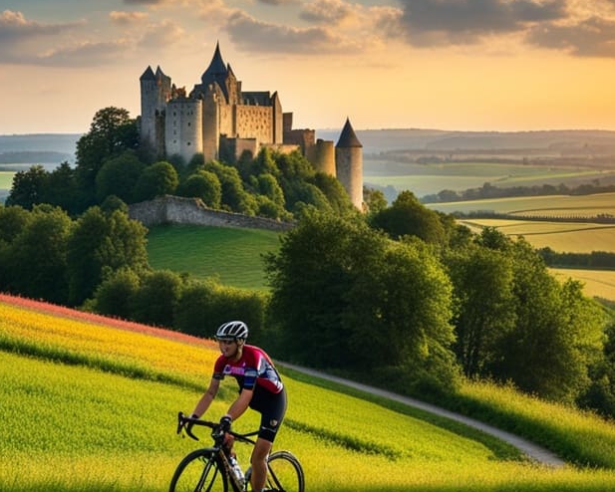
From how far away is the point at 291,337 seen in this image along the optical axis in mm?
63884

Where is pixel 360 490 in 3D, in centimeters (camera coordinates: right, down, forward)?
(88, 408, 1820)

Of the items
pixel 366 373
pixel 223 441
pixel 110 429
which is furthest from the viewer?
pixel 366 373

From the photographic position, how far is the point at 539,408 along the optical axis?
47.7m

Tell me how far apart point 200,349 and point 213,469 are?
30211 mm

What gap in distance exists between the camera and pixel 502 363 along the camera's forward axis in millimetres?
71278

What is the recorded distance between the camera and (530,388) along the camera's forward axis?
229 ft

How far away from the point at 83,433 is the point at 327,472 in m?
5.51

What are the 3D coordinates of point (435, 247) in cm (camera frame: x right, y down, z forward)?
(919, 12, 7945)

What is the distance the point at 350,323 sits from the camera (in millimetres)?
59306

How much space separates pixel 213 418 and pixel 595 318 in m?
48.3

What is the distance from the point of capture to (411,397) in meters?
51.8

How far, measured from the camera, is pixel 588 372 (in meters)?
78.6

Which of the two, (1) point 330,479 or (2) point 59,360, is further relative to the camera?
(2) point 59,360

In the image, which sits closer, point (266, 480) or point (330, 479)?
point (266, 480)

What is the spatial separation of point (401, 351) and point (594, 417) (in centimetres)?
1179

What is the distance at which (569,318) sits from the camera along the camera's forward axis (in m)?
71.0

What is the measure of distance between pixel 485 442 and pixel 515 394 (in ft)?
38.9

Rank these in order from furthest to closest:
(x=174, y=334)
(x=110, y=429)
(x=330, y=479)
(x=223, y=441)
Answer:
(x=174, y=334)
(x=110, y=429)
(x=330, y=479)
(x=223, y=441)

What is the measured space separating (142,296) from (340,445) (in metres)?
49.4

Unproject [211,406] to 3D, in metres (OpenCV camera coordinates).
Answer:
(-2.61, 4.39, 29.87)

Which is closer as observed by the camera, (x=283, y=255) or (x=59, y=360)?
(x=59, y=360)

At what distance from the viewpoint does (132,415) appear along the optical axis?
2514 centimetres
